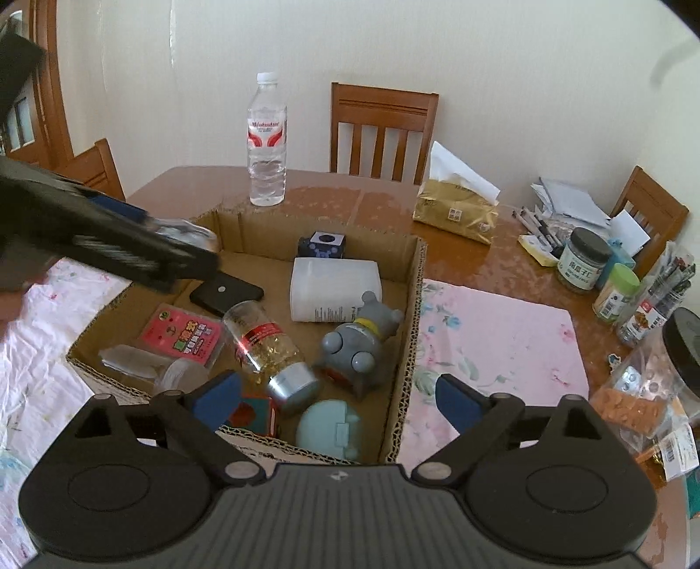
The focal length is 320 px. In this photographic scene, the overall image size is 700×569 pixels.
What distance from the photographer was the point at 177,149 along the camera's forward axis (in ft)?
4.246

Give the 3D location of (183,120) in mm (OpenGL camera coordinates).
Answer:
(-696, 810, -1189)

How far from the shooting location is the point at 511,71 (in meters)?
0.824

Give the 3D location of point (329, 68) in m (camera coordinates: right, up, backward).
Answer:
(-0.033, 0.846, -0.975)

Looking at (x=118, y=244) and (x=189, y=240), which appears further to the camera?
(x=189, y=240)

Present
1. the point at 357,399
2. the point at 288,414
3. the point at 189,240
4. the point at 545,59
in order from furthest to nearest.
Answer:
1. the point at 545,59
2. the point at 357,399
3. the point at 288,414
4. the point at 189,240

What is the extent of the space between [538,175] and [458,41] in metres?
0.609

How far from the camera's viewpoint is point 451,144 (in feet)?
3.541

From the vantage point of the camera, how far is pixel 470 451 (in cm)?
6.2

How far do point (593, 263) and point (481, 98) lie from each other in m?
0.908

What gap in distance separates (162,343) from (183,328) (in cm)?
2.4

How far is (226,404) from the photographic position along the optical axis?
0.375ft

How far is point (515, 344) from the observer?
313 mm

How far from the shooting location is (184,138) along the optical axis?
125.0cm

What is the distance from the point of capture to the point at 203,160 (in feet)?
4.314

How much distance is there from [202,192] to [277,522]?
2.023 ft

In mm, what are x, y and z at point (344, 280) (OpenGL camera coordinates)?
(6, 17, -294)

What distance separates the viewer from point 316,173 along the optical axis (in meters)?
0.616

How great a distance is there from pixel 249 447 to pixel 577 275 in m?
0.458

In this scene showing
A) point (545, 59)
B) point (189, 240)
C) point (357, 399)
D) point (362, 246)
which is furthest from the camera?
point (545, 59)

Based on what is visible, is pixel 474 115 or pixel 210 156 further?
pixel 210 156

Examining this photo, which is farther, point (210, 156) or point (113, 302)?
point (210, 156)

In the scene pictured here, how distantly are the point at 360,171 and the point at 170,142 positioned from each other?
92.6cm
